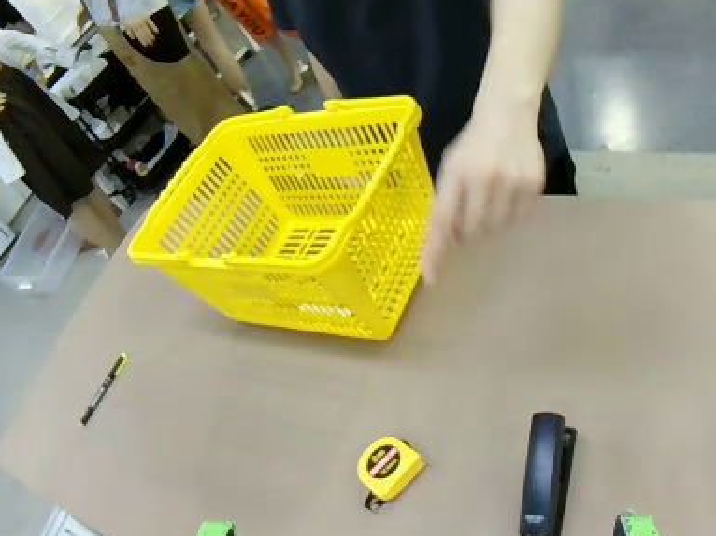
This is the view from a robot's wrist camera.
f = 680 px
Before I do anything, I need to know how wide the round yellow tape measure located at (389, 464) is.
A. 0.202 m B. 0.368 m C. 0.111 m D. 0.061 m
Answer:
D
